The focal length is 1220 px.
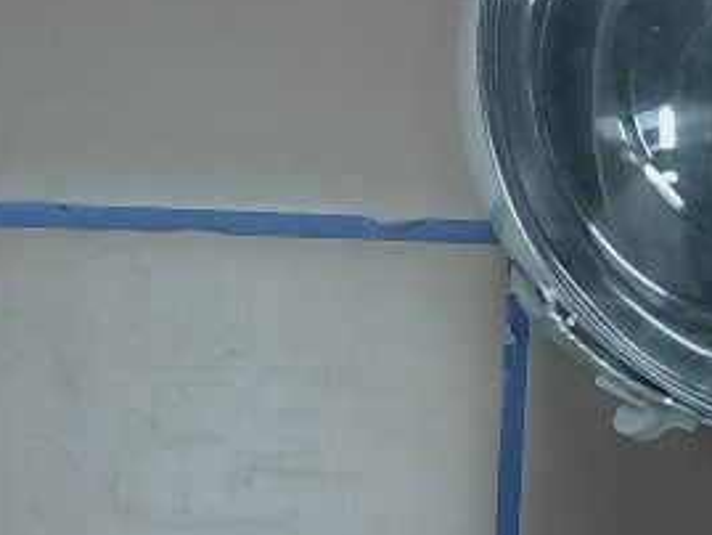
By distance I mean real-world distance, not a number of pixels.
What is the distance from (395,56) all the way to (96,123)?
0.406ft

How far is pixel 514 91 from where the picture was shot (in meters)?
0.37

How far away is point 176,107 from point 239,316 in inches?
3.48

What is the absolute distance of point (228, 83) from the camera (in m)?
0.51

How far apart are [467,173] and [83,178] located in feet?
0.51

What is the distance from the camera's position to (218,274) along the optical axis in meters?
0.51

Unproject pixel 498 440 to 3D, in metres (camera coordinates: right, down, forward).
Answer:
(0.059, 0.072, 0.500)

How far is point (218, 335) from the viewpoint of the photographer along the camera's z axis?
0.51 meters

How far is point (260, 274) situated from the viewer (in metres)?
0.51

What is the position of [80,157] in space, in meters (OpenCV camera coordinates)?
(-0.111, -0.044, 0.509)

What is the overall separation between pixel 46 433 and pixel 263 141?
14.9 cm

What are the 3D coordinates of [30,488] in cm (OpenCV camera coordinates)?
(-13.3, 9.1, 51.4)

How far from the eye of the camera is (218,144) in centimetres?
50.6

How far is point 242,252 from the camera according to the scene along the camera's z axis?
19.93 inches

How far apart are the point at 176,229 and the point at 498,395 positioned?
14.8cm

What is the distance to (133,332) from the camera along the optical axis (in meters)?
0.51

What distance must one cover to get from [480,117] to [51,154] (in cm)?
20.9

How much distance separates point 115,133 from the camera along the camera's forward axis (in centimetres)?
50.8
